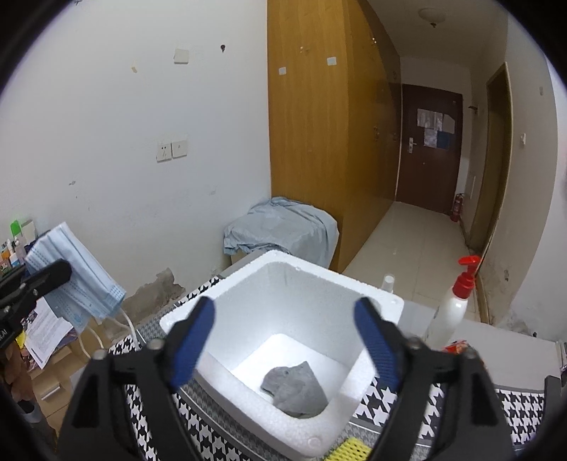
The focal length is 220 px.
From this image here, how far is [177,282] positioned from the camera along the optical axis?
3.788 ft

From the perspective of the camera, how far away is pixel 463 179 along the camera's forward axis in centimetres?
245.3

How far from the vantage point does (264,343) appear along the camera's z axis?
12.26 inches

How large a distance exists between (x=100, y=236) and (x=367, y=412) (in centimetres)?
110.3

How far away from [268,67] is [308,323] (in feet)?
5.284

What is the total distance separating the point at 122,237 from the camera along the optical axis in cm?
82.0

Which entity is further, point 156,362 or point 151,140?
point 151,140

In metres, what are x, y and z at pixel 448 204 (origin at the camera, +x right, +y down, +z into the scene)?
(2.697, -0.600, 2.775)

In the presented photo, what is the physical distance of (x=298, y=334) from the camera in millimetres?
305

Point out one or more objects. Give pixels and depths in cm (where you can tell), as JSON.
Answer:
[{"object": "face mask", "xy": [76, 278]}, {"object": "foam box", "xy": [284, 264], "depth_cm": 26.5}, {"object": "grey cloth", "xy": [294, 388], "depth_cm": 23.0}]

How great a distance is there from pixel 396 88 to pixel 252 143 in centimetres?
242.6

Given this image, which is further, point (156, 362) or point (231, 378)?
point (231, 378)

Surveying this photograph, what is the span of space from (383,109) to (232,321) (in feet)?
7.387

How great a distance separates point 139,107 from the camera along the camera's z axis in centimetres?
68.1

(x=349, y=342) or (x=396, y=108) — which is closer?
(x=349, y=342)

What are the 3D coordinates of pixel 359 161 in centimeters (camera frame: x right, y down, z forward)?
(53.3, -55.8, 138.9)

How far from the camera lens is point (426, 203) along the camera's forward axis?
303.0 centimetres

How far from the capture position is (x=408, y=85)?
2352mm
